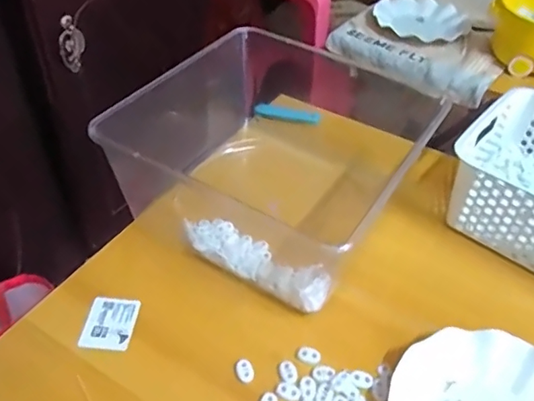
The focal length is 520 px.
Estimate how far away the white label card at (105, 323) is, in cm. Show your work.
Edges: (118, 298), (101, 349)
Actual span ≈ 5.6 cm
Span in the image = √((118 - 101)² + (349 - 298)²) = 54 px
Depth = focal length × actual span / span in the image = 520 × 5.6 / 54 = 53.9 cm
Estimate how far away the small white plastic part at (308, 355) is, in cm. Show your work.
Edges: (296, 356), (321, 356)
Actual span ≈ 2.4 cm
Span in the image = 321 - 296 = 25 px
Depth = focal length × actual span / span in the image = 520 × 2.4 / 25 = 49.9 cm
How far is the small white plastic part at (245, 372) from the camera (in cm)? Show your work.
Edges: (244, 358), (244, 383)
Actual span ≈ 2.4 cm
Span in the image = 383 - 358 = 25 px
Depth = focal length × actual span / span in the image = 520 × 2.4 / 25 = 49.9 cm
